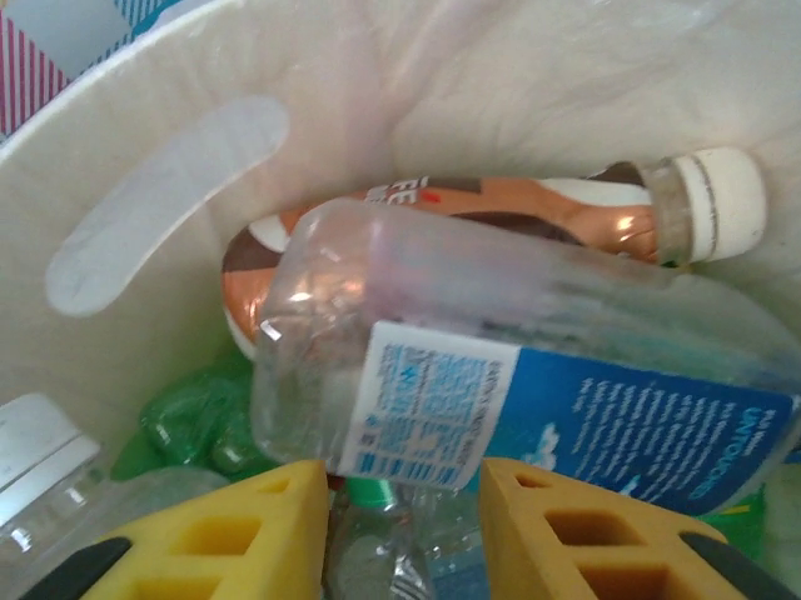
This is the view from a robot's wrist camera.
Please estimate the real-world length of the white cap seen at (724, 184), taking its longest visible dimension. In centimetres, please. 2.9cm
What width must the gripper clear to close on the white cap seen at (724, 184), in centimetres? 1.9cm
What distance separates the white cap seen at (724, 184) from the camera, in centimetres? 12.5cm
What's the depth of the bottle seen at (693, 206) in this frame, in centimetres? 12.7cm
